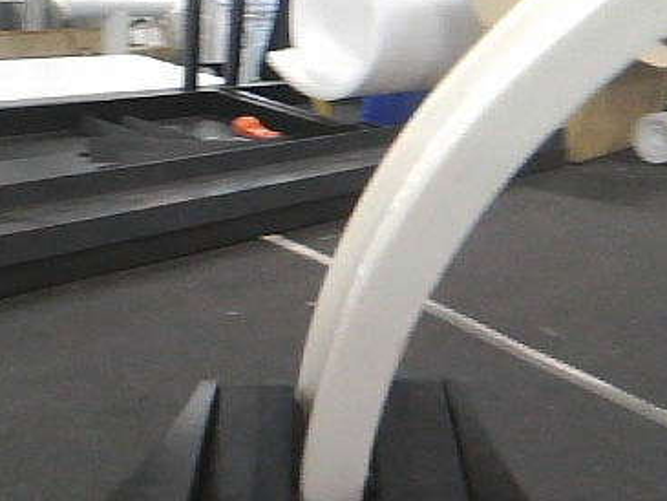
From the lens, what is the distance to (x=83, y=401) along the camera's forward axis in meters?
0.837

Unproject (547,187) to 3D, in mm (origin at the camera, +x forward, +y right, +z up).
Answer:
(1647, 385, 114)

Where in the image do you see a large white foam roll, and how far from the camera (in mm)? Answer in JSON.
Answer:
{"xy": [381, 11], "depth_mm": 1630}

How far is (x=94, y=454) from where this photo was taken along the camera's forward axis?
76.1 cm

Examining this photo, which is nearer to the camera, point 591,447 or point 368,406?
point 368,406

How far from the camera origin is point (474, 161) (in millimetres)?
99

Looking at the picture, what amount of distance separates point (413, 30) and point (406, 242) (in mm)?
1573

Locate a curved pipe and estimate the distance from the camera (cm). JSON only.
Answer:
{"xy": [518, 95], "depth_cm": 9.7}

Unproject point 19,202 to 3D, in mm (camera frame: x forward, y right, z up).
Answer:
(1025, -356, 55)

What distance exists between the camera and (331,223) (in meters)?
1.368

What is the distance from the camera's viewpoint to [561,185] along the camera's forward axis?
1.674 metres

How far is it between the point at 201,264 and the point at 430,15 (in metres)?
0.729

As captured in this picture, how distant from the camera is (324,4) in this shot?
179.2 centimetres

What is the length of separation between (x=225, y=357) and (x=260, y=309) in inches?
4.98

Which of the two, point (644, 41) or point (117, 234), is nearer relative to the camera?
point (644, 41)

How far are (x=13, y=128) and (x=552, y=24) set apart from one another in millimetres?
1840

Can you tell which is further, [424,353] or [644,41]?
[424,353]

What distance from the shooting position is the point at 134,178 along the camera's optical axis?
1.177 meters

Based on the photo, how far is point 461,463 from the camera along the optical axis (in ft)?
0.338
